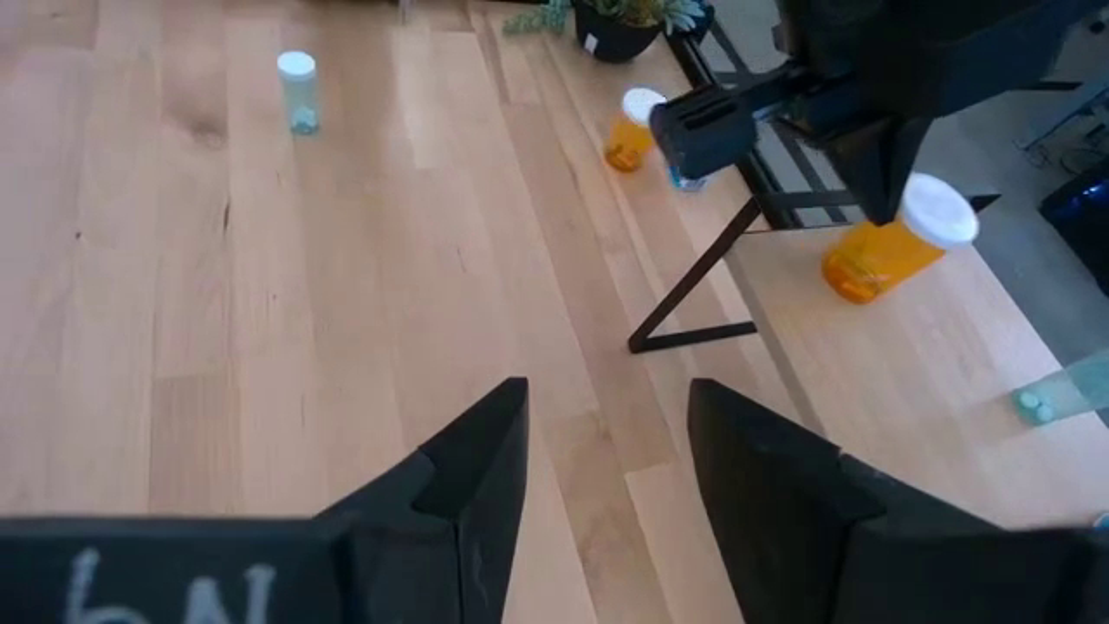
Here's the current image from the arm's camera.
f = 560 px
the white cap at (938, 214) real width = 3.8 cm
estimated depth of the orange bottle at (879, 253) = 30.5 cm
